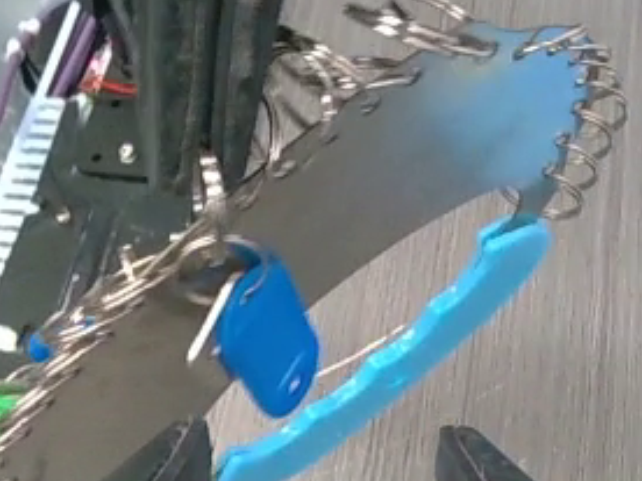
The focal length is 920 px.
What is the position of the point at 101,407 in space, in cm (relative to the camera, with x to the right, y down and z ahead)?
(-4.3, 3.3, 17.5)

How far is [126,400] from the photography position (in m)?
0.176

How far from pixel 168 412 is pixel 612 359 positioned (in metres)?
0.328

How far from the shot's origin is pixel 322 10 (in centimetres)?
60.2

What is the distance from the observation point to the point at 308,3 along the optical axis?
1.991 ft

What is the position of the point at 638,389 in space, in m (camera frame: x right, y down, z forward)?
(0.158, 0.074, 0.445)

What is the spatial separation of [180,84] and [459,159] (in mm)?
61

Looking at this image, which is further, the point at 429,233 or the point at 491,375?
the point at 429,233

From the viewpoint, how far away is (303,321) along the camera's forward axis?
0.179 meters

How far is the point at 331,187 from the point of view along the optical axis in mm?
174

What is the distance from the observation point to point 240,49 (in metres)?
0.147

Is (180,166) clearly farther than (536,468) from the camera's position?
No

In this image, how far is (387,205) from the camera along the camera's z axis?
182mm

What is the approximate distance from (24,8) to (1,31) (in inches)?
0.92

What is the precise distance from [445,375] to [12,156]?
30.1 centimetres

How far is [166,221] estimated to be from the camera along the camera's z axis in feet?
1.748

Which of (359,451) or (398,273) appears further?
(398,273)
